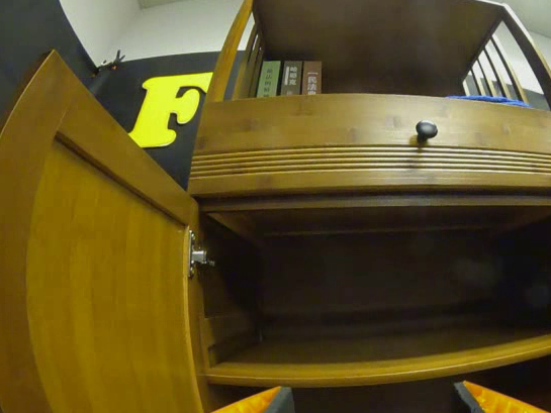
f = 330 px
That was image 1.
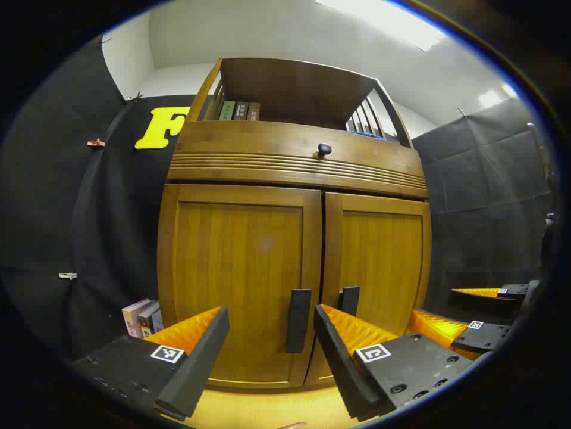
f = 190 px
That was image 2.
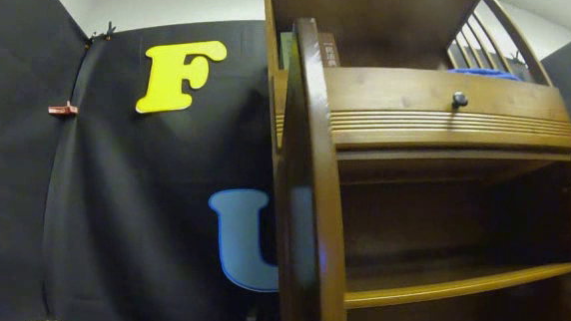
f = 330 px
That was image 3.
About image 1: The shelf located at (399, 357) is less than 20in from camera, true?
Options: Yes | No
Yes
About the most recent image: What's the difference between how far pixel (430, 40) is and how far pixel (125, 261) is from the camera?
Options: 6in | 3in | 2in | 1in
6in
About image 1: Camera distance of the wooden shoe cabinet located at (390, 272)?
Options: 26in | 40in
26in
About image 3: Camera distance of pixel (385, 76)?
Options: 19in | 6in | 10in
19in
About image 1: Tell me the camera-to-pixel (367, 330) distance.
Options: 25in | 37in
25in
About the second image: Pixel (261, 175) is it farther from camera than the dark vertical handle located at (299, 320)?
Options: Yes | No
Yes
